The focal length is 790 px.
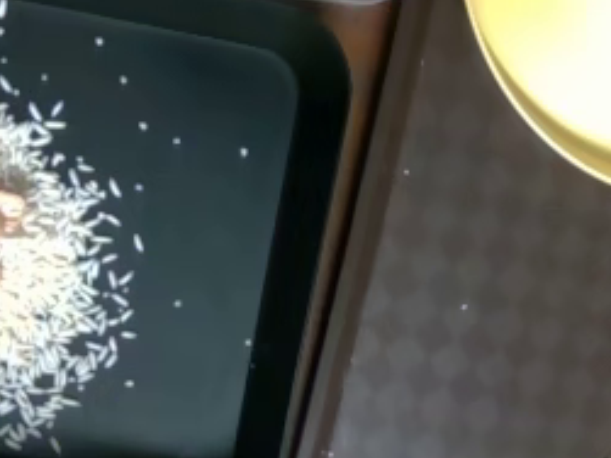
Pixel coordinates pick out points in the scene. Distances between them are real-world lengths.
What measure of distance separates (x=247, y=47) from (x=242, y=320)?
96mm

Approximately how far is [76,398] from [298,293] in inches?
3.41

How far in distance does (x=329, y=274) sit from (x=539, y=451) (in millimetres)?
110

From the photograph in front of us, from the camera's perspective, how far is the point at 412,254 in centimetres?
29.2

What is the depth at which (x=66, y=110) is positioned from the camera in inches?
10.47

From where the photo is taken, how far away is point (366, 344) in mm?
293

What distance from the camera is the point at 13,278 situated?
265 millimetres

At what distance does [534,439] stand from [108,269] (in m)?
0.174

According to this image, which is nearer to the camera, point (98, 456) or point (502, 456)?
point (98, 456)

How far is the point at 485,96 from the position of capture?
0.290 m

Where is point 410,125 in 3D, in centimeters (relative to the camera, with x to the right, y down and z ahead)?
(3.7, -3.7, 28.6)

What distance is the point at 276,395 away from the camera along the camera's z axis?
11.29 inches

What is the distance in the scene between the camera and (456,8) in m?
0.284

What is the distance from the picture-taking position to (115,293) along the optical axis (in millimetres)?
276

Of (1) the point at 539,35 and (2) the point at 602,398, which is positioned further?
(2) the point at 602,398

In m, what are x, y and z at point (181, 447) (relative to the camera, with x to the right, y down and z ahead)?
(-0.045, 0.079, 0.287)

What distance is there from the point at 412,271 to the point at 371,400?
0.165ft

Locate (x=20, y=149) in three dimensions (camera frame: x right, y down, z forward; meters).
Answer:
(-0.096, -0.027, 0.264)

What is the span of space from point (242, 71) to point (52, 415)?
0.138 metres

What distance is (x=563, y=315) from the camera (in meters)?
0.305
